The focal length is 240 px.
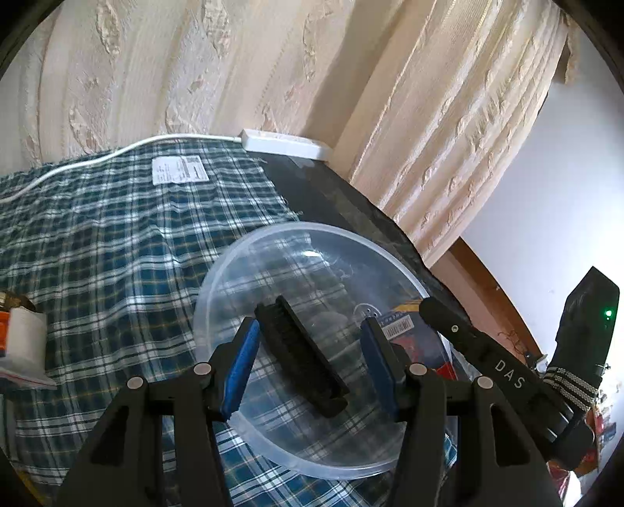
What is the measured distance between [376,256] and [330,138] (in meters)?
0.324

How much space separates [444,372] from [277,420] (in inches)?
5.19

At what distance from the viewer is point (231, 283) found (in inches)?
7.93

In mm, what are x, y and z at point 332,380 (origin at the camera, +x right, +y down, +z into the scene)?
(17, 86, 157)

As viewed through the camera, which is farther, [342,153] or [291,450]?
[342,153]

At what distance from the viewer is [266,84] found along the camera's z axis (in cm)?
32.2

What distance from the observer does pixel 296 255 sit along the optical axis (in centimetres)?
25.3

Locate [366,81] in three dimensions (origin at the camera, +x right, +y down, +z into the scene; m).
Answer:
(0.109, -0.333, 0.343)

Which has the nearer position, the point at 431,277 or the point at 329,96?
the point at 431,277

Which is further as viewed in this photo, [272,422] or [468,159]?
[468,159]

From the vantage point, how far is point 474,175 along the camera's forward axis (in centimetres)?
91.3

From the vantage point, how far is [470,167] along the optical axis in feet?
2.348

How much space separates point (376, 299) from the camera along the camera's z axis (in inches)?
9.93

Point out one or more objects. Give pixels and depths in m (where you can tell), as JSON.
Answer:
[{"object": "black brush", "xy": [302, 353], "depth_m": 0.165}, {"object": "cream curtain", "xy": [234, 66], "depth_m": 0.266}, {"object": "white power strip", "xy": [285, 145], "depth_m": 0.413}, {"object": "white packet", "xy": [25, 343]}, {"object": "white paper label", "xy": [180, 170], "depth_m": 0.284}, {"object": "clear plastic bowl", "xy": [218, 281]}]

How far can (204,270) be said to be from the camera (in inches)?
7.87

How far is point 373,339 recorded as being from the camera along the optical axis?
9.6 centimetres

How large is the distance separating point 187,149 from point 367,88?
334 millimetres

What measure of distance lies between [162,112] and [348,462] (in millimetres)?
475
